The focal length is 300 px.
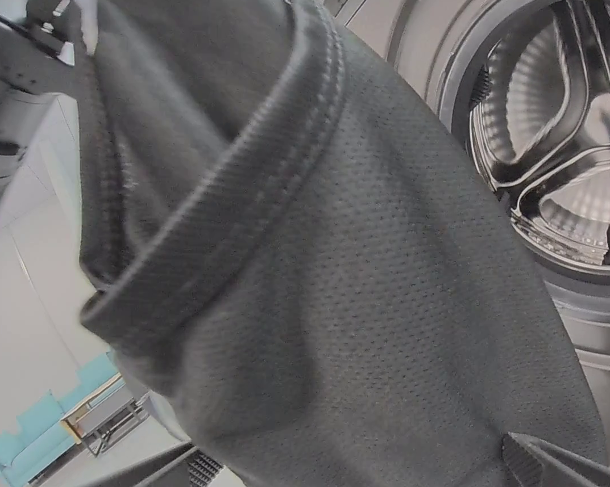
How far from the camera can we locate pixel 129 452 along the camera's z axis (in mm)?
1656

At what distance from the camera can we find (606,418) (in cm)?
20.6

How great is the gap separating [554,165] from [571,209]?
8.8 cm

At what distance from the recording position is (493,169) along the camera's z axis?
520 mm

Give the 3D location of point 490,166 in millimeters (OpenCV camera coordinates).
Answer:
(367, -170, 521)

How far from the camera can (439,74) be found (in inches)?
10.24

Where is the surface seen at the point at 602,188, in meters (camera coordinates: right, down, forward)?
(0.490, -0.116, 0.346)

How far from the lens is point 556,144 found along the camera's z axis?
38.7 centimetres

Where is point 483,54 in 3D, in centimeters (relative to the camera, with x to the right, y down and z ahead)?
(15.8, -18.7, 22.5)

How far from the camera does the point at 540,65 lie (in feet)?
1.188

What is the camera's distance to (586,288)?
0.229 meters

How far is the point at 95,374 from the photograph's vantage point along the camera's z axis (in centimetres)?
262.0

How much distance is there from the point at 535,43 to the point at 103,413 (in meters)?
3.266

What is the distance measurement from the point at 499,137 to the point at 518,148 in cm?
4.4

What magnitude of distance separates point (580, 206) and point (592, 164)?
0.267 feet

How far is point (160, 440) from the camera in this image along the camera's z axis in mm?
1578

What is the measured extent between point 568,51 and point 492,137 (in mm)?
218
